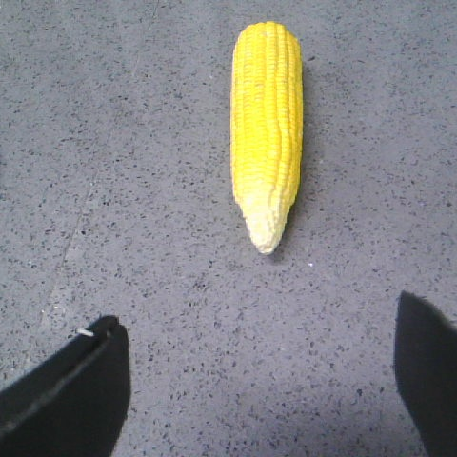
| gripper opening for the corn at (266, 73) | 44 mm |
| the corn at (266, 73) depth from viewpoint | 312 mm |
